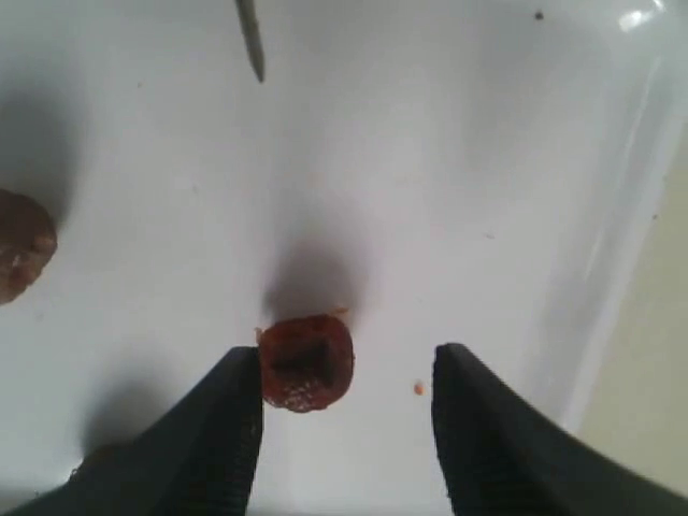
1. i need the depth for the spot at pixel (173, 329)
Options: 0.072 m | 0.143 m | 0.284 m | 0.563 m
0.143 m
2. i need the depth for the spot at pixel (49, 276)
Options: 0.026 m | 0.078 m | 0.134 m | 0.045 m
0.134 m
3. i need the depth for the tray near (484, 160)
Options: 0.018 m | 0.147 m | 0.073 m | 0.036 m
0.147 m
